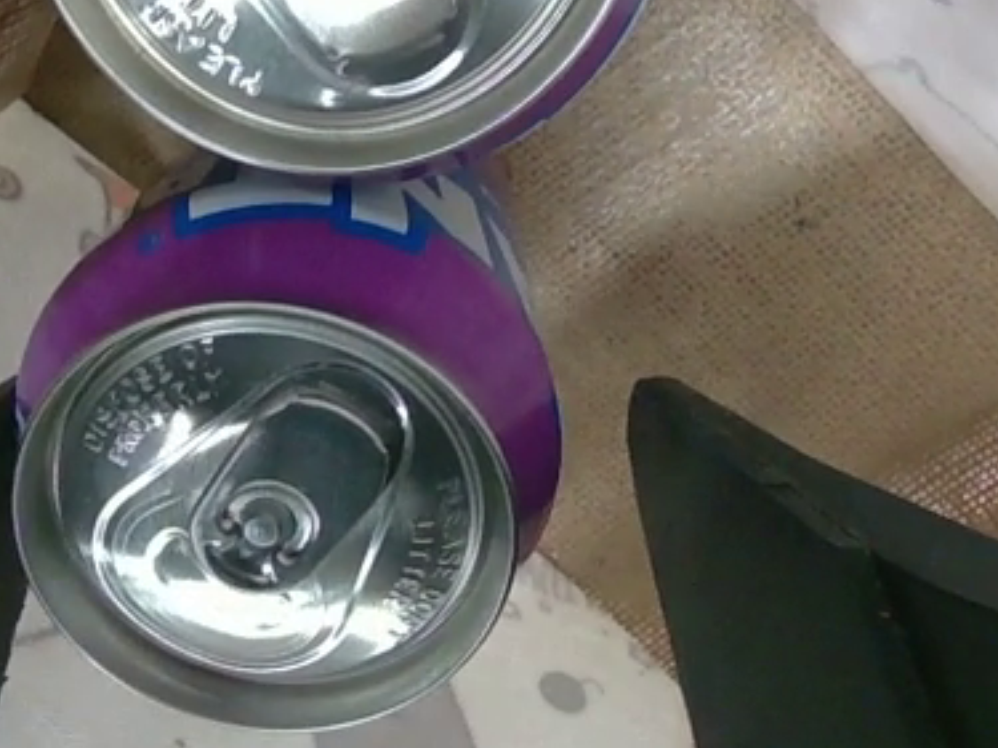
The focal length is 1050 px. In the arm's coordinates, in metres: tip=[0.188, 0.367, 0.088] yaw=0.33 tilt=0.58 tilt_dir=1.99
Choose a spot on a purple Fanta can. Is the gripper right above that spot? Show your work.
Purple Fanta can: pixel (294, 459)
Going straight down, the gripper lands at: (346, 389)
Gap right in the picture ≈ -0.002 m
Gap up in the picture ≈ 0.011 m (as if seen from straight overhead; perspective puts the point's pixel below the landing spot)
Picture right, in the arm's axes = (cos(yaw), sin(yaw)) = (cos(0.33), sin(0.33)) = (0.946, 0.324)
Picture up, in the arm's axes = (-sin(yaw), cos(yaw)) = (-0.324, 0.946)
Move = gap right · picture right + gap up · picture up = -0.002 · (0.946, 0.324) + 0.011 · (-0.324, 0.946) = (-0.005, 0.010) m
Goal = tip + move = (0.188, 0.367) + (-0.005, 0.010) = (0.183, 0.377) m
Distance to move = √((-0.005)² + 0.010²) = 0.011 m
Lined up (within 0.02 m)? 0.011 < 0.02, so yes
